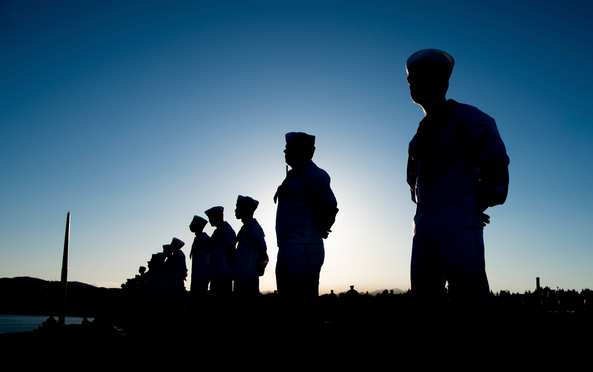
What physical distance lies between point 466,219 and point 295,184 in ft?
7.38

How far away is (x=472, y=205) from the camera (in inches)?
92.7

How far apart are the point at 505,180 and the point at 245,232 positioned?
282 inches

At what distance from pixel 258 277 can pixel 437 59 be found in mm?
7471

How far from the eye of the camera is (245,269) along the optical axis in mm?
8875

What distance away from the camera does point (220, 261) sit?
10.1 m

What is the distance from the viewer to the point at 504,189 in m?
2.31

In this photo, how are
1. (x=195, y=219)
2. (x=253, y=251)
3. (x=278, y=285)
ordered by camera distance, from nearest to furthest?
1. (x=278, y=285)
2. (x=253, y=251)
3. (x=195, y=219)

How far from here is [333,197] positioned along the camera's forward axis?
4.19 m

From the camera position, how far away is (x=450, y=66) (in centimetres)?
268

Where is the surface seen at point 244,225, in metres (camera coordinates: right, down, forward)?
(-1.32, 1.00, 9.00)

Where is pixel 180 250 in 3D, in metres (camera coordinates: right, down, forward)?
(-5.35, 2.98, 16.30)

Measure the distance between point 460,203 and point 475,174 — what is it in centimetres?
28

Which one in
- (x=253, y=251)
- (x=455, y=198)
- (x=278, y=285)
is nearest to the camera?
(x=455, y=198)

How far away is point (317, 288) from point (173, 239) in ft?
45.3

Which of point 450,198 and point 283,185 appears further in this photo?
point 283,185

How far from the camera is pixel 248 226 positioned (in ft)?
29.0

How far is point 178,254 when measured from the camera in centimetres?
1603

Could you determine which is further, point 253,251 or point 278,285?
point 253,251

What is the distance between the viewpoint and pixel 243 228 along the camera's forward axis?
8.96 meters

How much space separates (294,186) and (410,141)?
1.63m

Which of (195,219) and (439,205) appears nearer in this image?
(439,205)

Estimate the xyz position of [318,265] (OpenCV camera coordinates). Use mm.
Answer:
(244, 887, 3945)
